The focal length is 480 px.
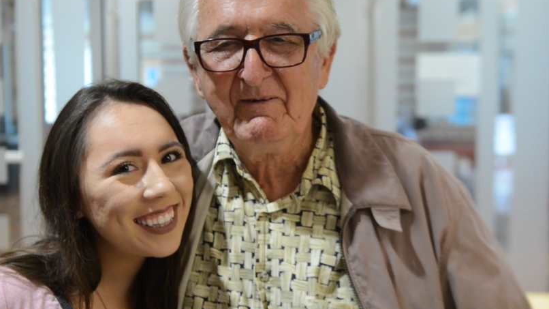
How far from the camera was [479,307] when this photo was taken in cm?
122

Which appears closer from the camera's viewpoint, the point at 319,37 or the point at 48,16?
the point at 319,37

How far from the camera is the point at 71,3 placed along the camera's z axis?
89.4 inches

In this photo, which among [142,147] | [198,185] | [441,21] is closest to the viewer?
[142,147]

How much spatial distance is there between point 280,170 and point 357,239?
280mm

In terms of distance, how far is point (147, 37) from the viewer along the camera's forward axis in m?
2.33

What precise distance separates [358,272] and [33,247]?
82 cm

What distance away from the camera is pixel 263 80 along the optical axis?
3.83ft

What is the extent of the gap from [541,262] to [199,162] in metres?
1.82

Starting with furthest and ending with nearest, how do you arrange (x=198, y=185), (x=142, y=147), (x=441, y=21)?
(x=441, y=21)
(x=198, y=185)
(x=142, y=147)

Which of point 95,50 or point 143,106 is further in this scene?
point 95,50

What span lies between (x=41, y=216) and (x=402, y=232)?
92cm

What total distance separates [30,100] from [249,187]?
1.54 meters

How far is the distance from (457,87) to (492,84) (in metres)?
0.15

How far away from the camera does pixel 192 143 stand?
4.72ft

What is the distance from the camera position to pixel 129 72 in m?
2.36

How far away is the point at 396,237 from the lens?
1249 mm

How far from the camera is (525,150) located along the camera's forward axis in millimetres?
2260

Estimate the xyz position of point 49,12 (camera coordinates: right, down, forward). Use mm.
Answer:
(-1100, -693, 2281)

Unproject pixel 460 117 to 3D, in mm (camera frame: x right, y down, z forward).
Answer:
(838, -167, 2228)

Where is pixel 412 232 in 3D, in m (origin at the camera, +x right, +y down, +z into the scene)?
(0.35, 0.20, 1.25)

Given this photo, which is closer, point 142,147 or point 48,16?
point 142,147

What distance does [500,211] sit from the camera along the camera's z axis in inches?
91.6
